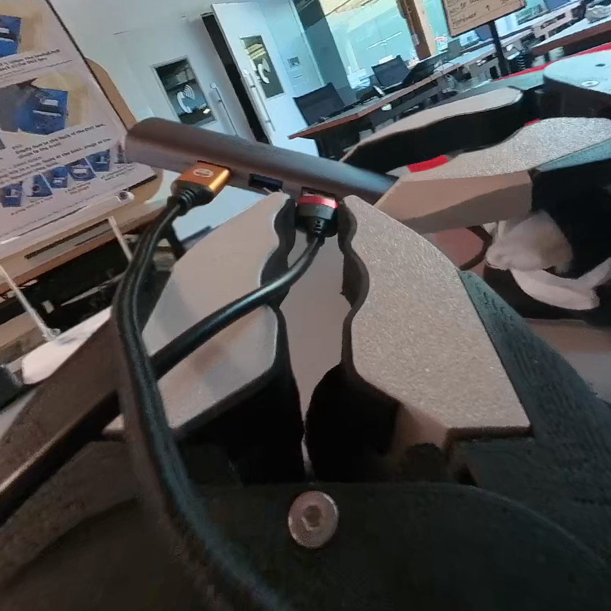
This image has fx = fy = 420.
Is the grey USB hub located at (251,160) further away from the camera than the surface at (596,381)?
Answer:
no
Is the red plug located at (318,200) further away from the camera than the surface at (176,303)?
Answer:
yes
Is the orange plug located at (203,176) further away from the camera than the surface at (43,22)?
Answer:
no
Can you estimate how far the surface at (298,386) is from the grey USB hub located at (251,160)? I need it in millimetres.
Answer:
about 195 millimetres
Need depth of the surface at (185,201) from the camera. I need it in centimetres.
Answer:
about 12.7 centimetres
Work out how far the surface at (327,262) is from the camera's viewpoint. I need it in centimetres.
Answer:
about 48.9 centimetres
